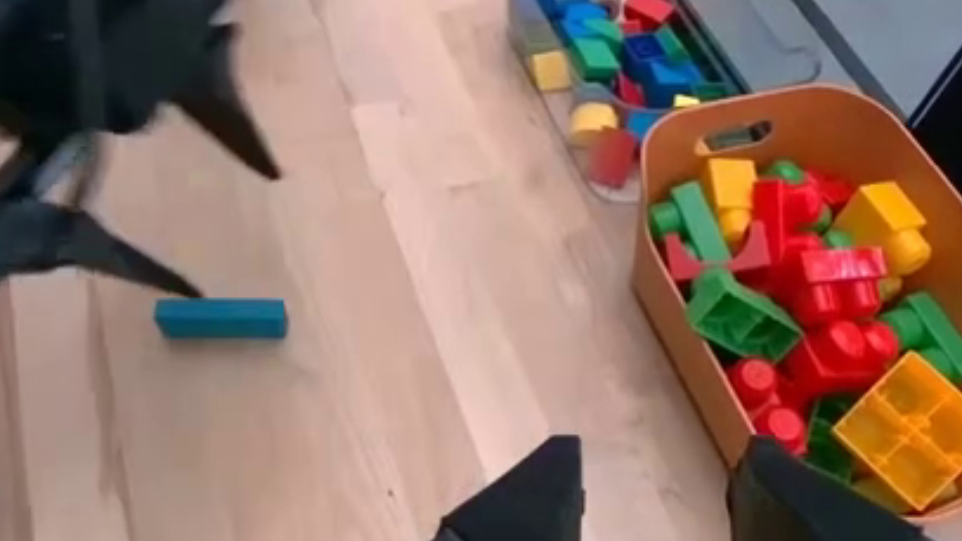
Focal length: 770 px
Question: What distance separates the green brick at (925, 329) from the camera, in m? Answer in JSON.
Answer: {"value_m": 0.485}

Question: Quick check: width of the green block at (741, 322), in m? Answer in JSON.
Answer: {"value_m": 0.037}

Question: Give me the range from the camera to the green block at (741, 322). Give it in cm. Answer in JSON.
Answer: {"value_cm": 45.1}

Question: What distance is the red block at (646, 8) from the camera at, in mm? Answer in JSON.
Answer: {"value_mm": 668}

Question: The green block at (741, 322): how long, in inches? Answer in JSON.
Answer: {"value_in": 2.7}

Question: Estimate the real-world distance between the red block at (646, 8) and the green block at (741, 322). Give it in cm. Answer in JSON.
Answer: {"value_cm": 35.4}

